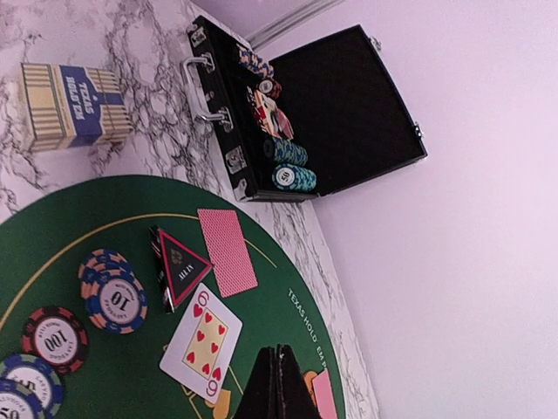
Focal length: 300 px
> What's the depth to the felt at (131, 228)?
It's 8.3 inches away.
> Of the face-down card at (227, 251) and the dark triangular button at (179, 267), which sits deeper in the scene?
It's the face-down card.
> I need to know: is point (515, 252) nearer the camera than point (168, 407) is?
no
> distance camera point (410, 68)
Maybe 19.7 inches.
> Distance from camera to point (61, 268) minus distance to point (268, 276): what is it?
Approximately -7.7 inches.
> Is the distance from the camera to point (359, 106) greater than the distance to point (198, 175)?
yes
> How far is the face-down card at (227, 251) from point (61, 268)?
It comes to 6.8 inches.
